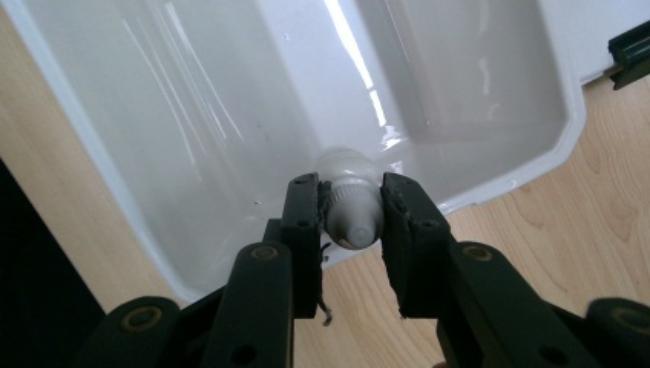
depth of the ribbed cap near (350, 207)
9.7 centimetres
Estimate the real-world distance between the white rectangular plastic tub near (192, 115) and the ribbed cap near (350, 207).
18.6 centimetres
From the camera, how far is the surface at (34, 308)?
36.6 centimetres
What's farther from the viewpoint: the white rectangular plastic tub near (192, 115) or the surface at (108, 158)?
the white rectangular plastic tub near (192, 115)
Does the surface at (172, 88) appear closer to the camera than the surface at (285, 262) in this picture? Return a boolean.
false
distance camera the surface at (351, 74)
24.3 centimetres
Tell me whether the surface at (391, 353) is closer to the camera than the surface at (305, 210). Return a boolean.
false
How far is the surface at (305, 210) to the surface at (108, 158)?
7.9 centimetres
